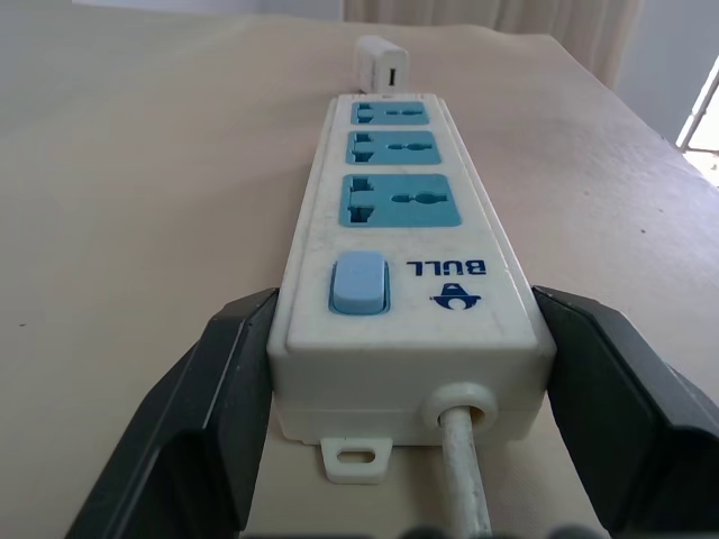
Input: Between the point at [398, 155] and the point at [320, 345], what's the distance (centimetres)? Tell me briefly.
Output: Around 9.2 centimeters.
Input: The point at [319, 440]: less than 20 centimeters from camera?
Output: yes
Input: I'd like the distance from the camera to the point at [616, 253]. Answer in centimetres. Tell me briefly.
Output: Roughly 17.7 centimeters from the viewpoint.
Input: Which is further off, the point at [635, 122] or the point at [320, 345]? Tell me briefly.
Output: The farther one is the point at [635, 122].
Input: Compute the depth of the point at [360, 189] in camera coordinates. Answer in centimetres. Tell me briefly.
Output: 14.1 centimeters from the camera.
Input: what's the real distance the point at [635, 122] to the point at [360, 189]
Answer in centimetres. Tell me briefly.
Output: Straight line: 26.2 centimeters.
